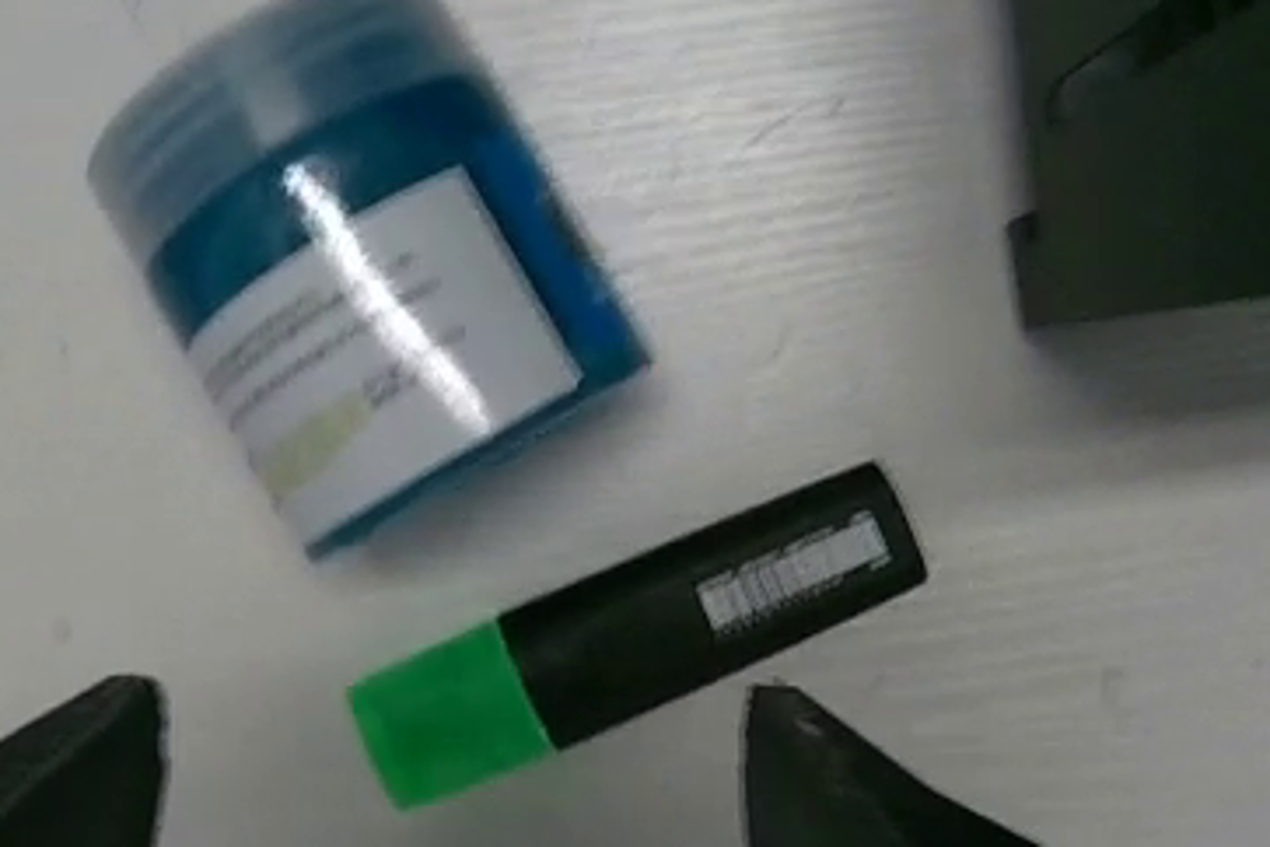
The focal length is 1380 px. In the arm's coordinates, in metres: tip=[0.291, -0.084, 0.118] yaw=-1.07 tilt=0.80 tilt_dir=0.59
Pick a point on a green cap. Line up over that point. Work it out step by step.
Green cap: at (446, 719)
Spot straight below the gripper: (519, 605)
Error right in the image ≈ -0.013 m
Error up in the image ≈ -0.020 m
Image right, in the arm's axes = (cos(yaw), sin(yaw)) = (cos(-1.07), sin(-1.07)) = (0.480, -0.877)
Image up, in the arm's axes = (-sin(yaw), cos(yaw)) = (0.877, 0.480)
Move = error right · image right + error up · image up = -0.013 · (0.480, -0.877) + (-0.020) · (0.877, 0.480) = (-0.024, 0.002) m
New position = tip + move = (0.291, -0.084) + (-0.024, 0.002) = (0.267, -0.082) m
Length of the move = √((-0.024)² + 0.002²) = 0.024 m
Lined up before the move (within 0.02 m)? 0.024 ≥ 0.02, so no
